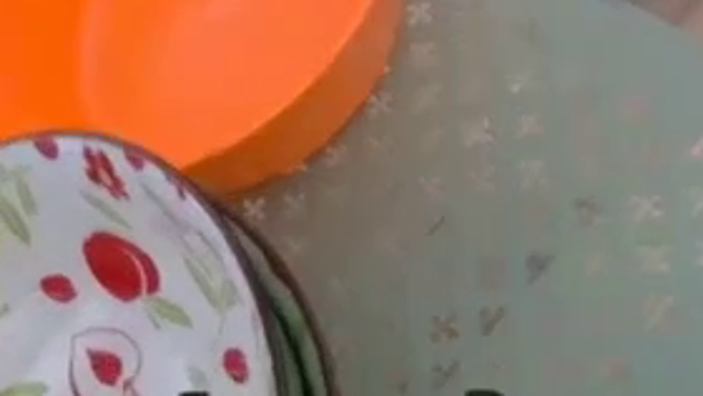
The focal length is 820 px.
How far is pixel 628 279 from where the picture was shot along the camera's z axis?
184 mm

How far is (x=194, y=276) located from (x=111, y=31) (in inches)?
4.31

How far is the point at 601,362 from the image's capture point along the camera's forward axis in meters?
0.180

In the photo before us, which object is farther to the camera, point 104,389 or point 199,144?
point 199,144

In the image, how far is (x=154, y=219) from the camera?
5.93 inches

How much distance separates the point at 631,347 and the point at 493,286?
0.032 m

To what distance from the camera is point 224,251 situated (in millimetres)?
137

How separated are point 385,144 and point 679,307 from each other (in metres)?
0.078

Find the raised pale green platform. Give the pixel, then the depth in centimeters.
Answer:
(566, 161), 19.7 centimeters

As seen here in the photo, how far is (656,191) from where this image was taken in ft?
0.619

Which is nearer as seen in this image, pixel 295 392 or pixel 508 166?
pixel 295 392

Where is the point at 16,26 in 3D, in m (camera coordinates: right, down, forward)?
(-0.088, -0.045, 0.212)

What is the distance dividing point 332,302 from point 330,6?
77 mm

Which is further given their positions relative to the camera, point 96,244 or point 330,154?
point 330,154

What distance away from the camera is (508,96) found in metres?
0.206

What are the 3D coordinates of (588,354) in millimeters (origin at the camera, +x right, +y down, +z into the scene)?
(52, 35, 181)

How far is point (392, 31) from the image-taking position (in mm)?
200

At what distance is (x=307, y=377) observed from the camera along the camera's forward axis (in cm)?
13.6
